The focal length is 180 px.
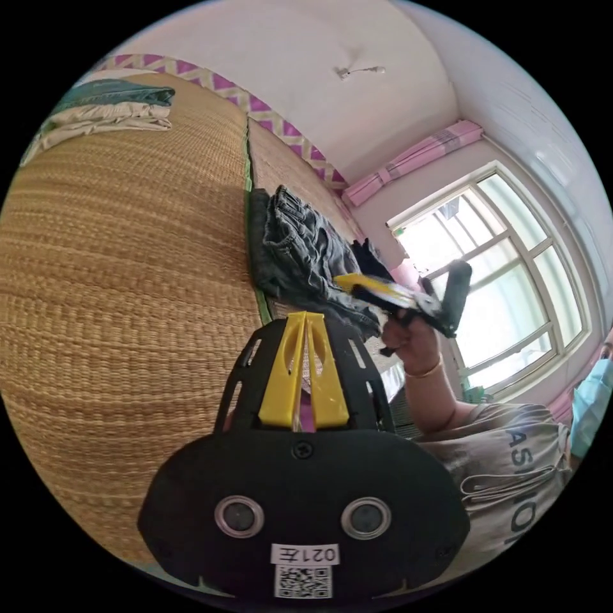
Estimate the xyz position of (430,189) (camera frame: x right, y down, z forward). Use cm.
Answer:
(163.2, -166.9, 177.1)

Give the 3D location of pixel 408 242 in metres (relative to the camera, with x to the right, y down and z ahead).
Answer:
(1.361, -0.960, 2.166)

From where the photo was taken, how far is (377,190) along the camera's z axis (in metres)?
2.156

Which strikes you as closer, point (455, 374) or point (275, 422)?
point (275, 422)

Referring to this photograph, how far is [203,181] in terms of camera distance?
1.018 ft

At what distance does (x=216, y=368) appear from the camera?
205 mm

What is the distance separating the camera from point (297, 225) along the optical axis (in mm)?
404

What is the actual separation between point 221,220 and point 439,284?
2.393m

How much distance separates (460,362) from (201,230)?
2.569m

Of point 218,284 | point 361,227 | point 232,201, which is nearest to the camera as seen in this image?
point 218,284

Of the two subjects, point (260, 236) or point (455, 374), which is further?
point (455, 374)

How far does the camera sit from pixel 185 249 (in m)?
0.231

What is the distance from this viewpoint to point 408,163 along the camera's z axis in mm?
1751

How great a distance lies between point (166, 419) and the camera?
13.1 cm

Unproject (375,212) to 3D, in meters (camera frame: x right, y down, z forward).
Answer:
(0.932, -1.402, 2.219)

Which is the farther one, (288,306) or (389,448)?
(288,306)

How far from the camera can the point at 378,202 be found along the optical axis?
2185mm

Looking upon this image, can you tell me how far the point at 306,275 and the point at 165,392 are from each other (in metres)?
0.316

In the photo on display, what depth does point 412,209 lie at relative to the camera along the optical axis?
199.1 cm

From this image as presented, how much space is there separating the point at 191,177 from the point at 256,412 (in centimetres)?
47.9

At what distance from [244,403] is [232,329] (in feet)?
0.668

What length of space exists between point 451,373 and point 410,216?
2092mm

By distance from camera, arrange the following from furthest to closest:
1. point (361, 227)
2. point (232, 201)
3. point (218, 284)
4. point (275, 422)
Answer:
point (361, 227)
point (232, 201)
point (218, 284)
point (275, 422)
